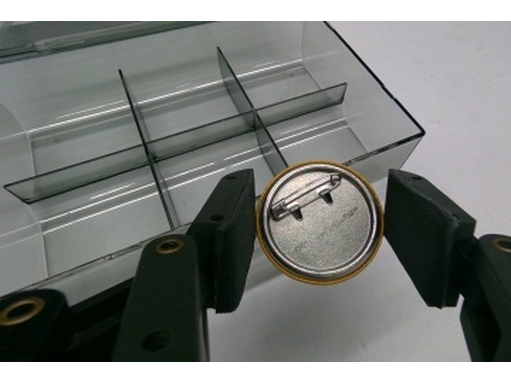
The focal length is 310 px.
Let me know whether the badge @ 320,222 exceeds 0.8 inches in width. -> yes
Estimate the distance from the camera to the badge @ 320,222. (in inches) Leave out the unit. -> 3.9
